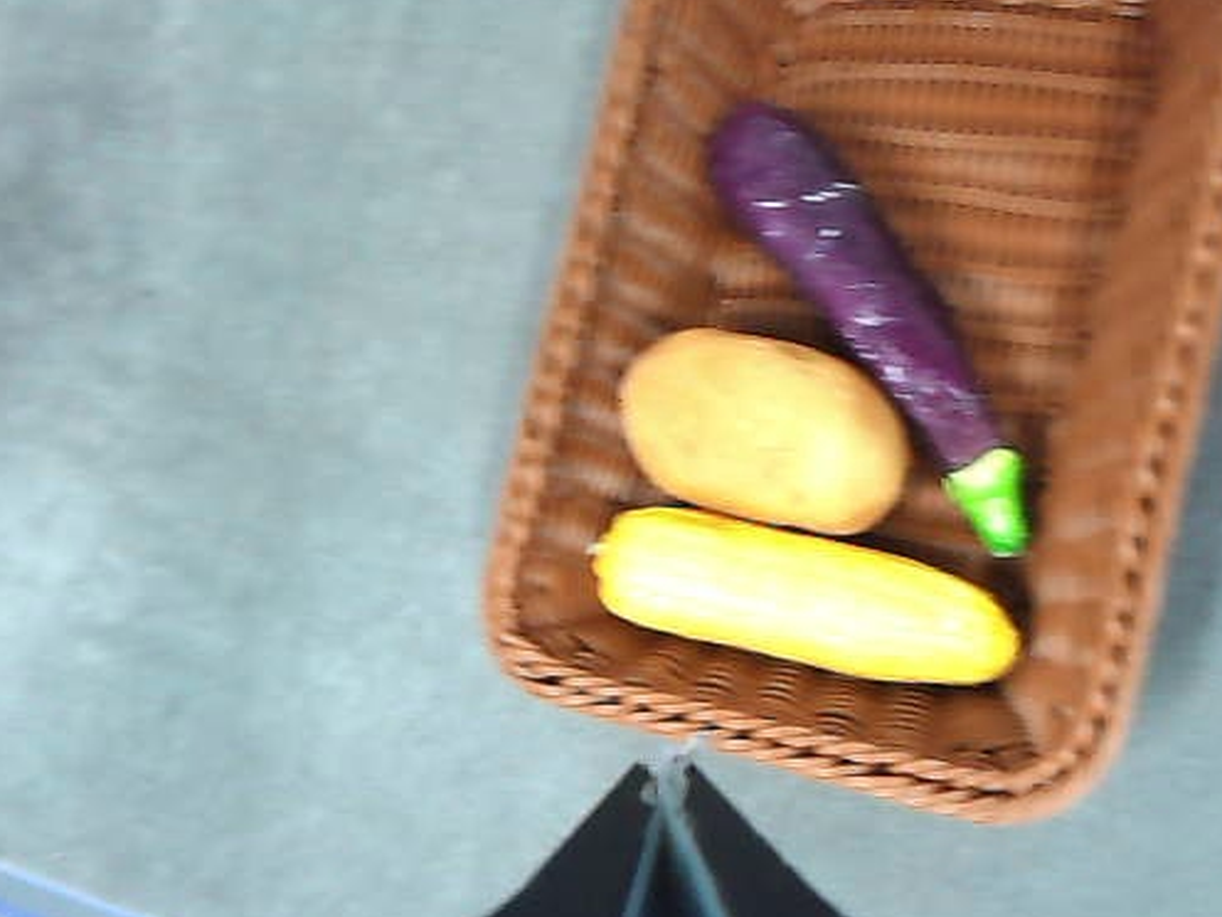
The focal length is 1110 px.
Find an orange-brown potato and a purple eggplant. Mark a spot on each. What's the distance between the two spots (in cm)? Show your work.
Orange-brown potato: pixel (762, 430), depth ~ 32.0 cm
Purple eggplant: pixel (853, 267), depth ~ 33.5 cm
Offset in the image plane ~ 5.8 cm
Depth offset = 33.5 - 32.0 = 1.5 cm
Distance = sqrt(offset in the image plane**2 + depth offset**2) = sqrt(5.8**2 + 1.5**2) = 6.0 cm
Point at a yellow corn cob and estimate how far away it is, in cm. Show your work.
Position in the image: (806, 600)
Edge pixels: (594, 550), (1021, 650)
Apparent size = sqrt((1021 - 594)**2 + (650 - 550)**2) = 439 px
Real size ~ 13.4 cm
Distance = focal length * real size / apparent size = 1110 * 13.4 / 439 = 33.9 cm
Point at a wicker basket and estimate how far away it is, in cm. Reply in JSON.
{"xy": [1151, 356], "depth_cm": 30.4}
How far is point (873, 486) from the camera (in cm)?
32.8
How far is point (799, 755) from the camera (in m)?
0.315
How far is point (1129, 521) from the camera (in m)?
0.293
